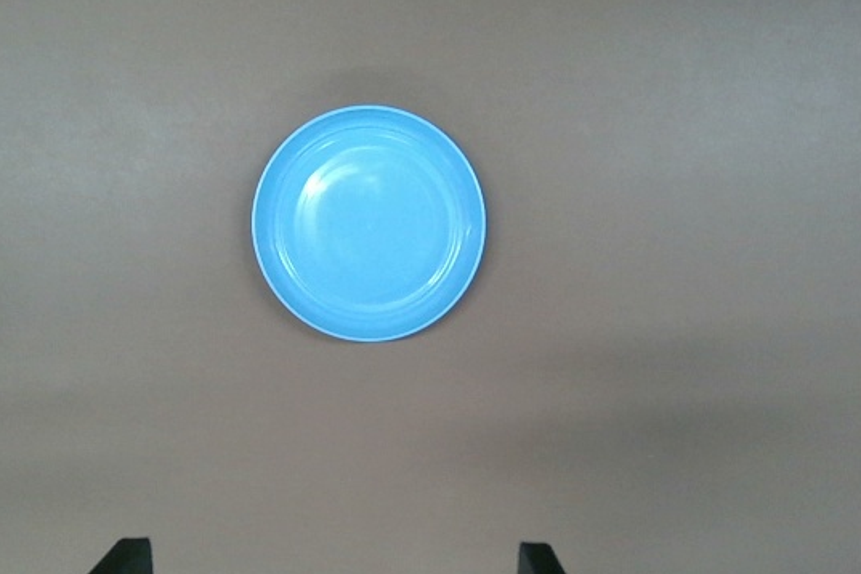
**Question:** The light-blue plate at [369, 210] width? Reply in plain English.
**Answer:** Approximately 0.196 meters.

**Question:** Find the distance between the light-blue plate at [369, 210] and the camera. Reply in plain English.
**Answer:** Close to 0.535 meters.

